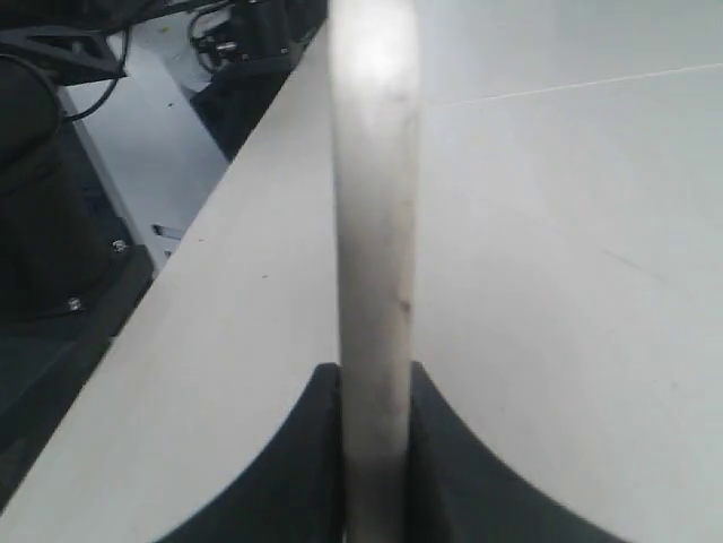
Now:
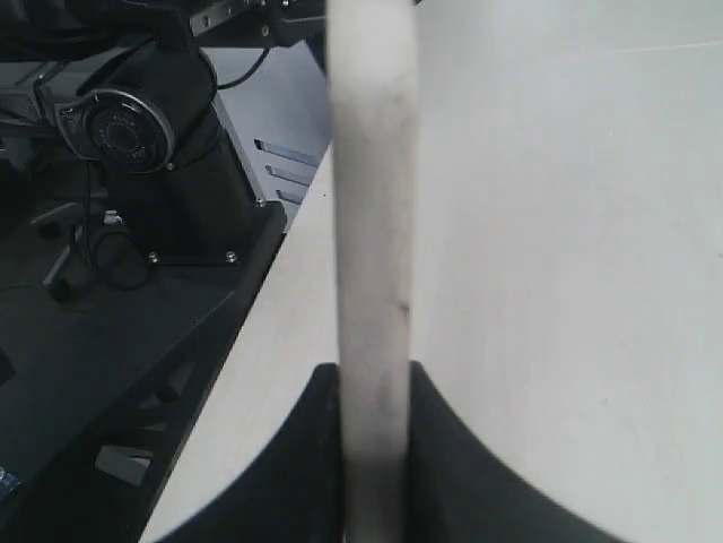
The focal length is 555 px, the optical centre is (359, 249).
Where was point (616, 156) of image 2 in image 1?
[496, 178]
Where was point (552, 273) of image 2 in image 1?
[441, 287]
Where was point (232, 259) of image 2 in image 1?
[75, 306]
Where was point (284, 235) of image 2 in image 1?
[151, 281]
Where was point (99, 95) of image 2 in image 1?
out of view
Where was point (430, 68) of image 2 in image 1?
[316, 123]
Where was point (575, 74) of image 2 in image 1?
[454, 116]
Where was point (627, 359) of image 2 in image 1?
[523, 361]
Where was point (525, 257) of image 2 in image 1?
[413, 275]
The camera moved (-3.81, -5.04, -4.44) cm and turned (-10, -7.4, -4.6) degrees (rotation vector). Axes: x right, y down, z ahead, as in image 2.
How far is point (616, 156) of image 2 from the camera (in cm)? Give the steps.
Match in image 1: (496, 178)
Lens distortion: small
With the camera's turn undone = (496, 178) rotated by (10, 7.4, 4.6) degrees = (592, 86)
Shift in y = 86 − 156 = -70 px
Pixels from centre = 86 − 249 = -163 px
Depth = (focal length × move down − pixels from centre × move ahead) / shift = (555 × (-5.04) − (-163) × (-4.44)) / (-70) = (-2797.2 − 723.72) / (-70) = -3520.92 / (-70) = 50.3 cm
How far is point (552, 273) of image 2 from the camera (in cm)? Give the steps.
Match in image 1: (441, 287)
Lens distortion: small
With the camera's turn undone = (441, 287) rotated by (10, 7.4, 4.6) degrees = (517, 199)
Shift in y = 199 − 273 = -74 px
Pixels from centre = 199 − 249 = -50 px
Depth = (focal length × move down − pixels from centre × move ahead) / shift = (555 × (-5.04) − (-50) × (-4.44)) / (-74) = (-2797.2 − 222) / (-74) = -3019.2 / (-74) = 40.8 cm
